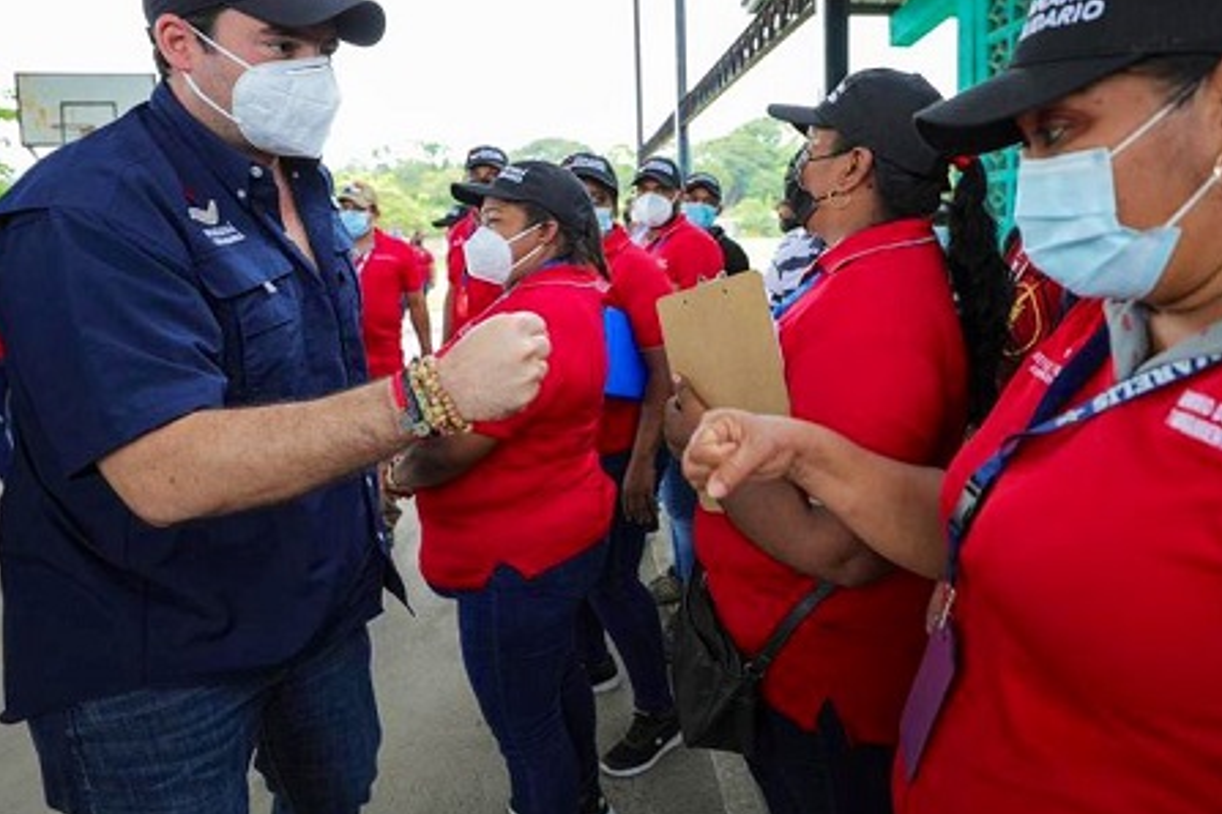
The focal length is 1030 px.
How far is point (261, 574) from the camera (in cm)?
101.0
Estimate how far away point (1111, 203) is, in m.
0.692
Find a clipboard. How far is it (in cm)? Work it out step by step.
Position in the image: (725, 345)
Edges: (703, 282), (720, 509)
Size in the image = sqrt((720 - 703)**2 + (509 - 282)**2) = 228 px
Physical size ~ 21.2 cm
Distance from the camera = focal length * physical size / size in the image = 1030 * 21.2 / 228 = 95.8 cm
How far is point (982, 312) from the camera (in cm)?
112.7
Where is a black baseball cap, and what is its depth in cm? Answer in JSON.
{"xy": [1146, 17], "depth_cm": 64.8}
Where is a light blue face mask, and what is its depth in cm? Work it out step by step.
Position in the image: (1092, 222)
Edges: (1015, 198), (1176, 244)
Size in the image = sqrt((1176 - 1015)**2 + (244 - 198)**2) = 167 px
Physical size ~ 11.5 cm
Distance from the camera = focal length * physical size / size in the image = 1030 * 11.5 / 167 = 70.9 cm
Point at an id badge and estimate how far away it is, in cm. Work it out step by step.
Position in the image: (928, 692)
Edges: (906, 777), (947, 607)
Size in the image = sqrt((947 - 906)**2 + (777 - 607)**2) = 175 px
Physical size ~ 13.7 cm
Distance from the camera = focal length * physical size / size in the image = 1030 * 13.7 / 175 = 80.6 cm
